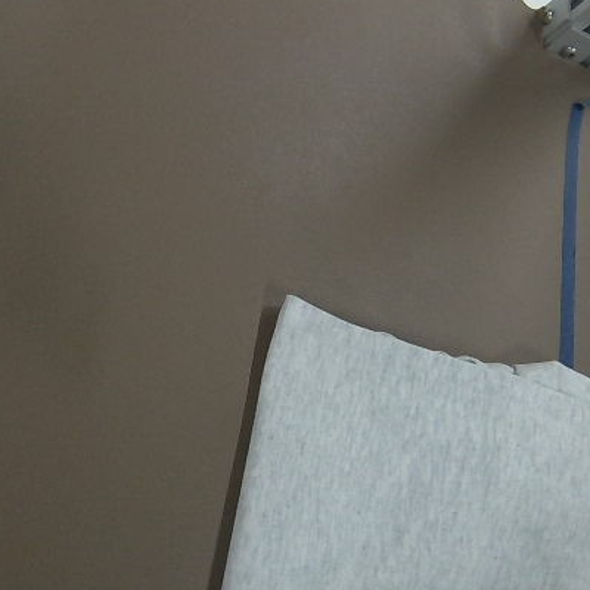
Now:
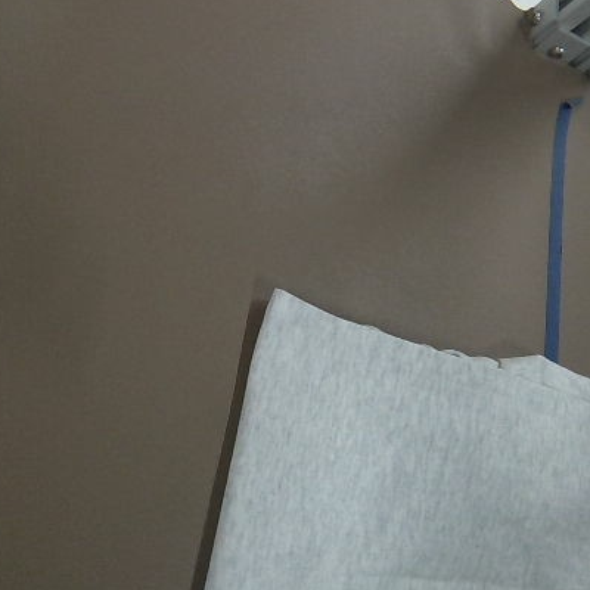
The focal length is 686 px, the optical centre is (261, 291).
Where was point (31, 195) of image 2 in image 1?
[38, 200]
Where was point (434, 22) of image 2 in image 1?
[445, 22]
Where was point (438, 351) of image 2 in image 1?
[454, 358]
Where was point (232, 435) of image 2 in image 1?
[245, 446]
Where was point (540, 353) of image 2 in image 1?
[556, 359]
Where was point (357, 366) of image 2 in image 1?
[371, 374]
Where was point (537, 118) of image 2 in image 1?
[550, 119]
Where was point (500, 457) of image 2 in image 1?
[517, 466]
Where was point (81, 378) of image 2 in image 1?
[90, 388]
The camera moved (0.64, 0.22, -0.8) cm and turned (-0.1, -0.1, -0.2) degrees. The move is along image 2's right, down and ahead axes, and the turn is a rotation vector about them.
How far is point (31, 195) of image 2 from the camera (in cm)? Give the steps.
Match in image 1: (38, 200)
Lens distortion: small
Corrected for the turn = (38, 200) rotated by (0.1, 0.1, 0.2) degrees = (40, 198)
Shift in x = 40 - 31 = 9 px, too small to triangulate
Depth by eye ≈ 29.8 cm
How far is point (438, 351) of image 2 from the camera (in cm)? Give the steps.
Match in image 1: (454, 358)
Lens distortion: small
Corrected for the turn = (454, 358) rotated by (0.1, 0.1, 0.2) degrees = (455, 357)
Shift in x = 455 - 438 = 17 px
Pixels from centre = 455 - 261 = 194 px
Depth = (focal length * move right - pixels from centre * move ahead) / shift = (686 * 0.64 - 194 * (-0.8)) / 17 = (439.04 - (-155.2)) / 17 = 594.24 / 17 = 35.0 cm
